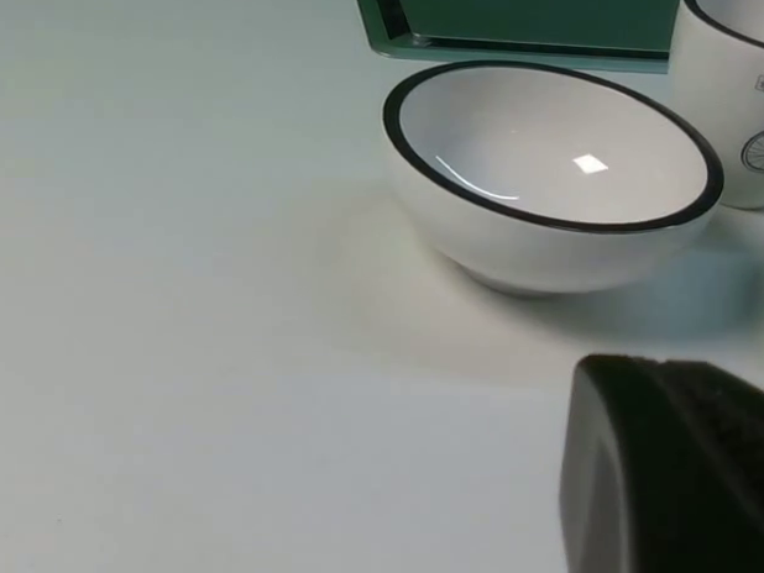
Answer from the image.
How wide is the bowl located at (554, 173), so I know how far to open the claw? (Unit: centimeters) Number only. 10.7
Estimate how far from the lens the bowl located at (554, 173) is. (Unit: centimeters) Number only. 40.8
